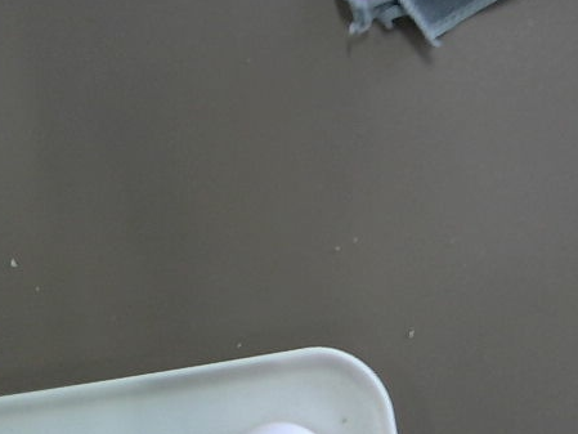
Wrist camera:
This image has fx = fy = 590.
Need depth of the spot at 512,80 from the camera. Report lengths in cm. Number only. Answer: 28.1
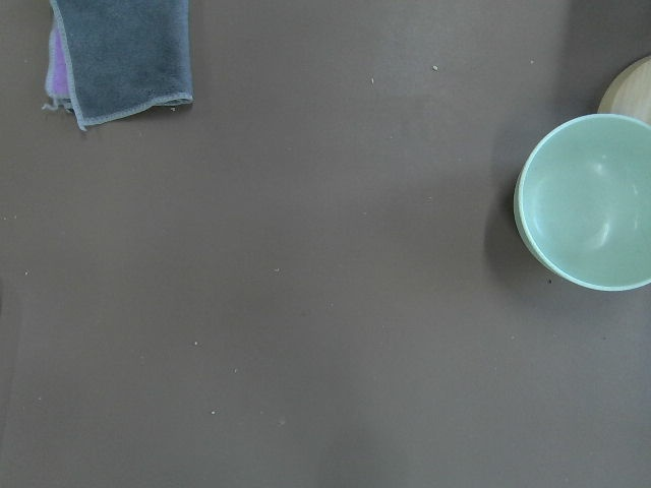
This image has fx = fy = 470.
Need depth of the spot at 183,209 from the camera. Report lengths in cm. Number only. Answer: 41.8
